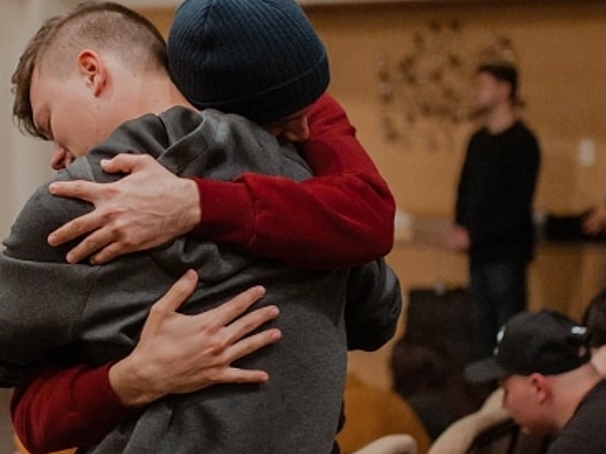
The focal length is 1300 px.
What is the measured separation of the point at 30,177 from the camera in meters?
7.01

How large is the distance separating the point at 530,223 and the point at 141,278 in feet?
15.8

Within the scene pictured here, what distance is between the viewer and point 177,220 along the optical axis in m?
1.22

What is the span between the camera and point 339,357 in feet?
4.49

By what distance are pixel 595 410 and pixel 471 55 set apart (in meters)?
4.43

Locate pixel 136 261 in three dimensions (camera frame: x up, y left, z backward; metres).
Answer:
(-0.03, 0.16, -1.25)

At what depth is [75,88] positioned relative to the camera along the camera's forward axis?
4.46 ft

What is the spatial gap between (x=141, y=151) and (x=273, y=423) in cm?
30

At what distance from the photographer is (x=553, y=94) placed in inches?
256

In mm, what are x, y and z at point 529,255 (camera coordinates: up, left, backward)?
(-128, -1021, -5963)

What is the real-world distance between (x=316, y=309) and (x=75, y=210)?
278 mm

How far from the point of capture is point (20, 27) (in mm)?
6988

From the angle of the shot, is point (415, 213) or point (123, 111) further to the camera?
point (415, 213)

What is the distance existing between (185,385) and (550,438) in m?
2.24

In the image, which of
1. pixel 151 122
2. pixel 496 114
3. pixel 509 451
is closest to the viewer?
pixel 151 122

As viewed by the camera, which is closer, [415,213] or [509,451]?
[509,451]

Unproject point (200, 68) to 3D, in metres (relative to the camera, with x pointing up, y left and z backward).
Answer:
(0.16, 0.10, -1.30)

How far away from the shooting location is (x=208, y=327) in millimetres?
1222

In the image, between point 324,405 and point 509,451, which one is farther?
point 509,451

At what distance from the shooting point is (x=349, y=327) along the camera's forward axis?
4.99ft

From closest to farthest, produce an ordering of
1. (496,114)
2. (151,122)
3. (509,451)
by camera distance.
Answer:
(151,122) < (509,451) < (496,114)

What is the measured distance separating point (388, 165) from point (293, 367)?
5.85 metres

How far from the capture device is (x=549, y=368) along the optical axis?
264cm
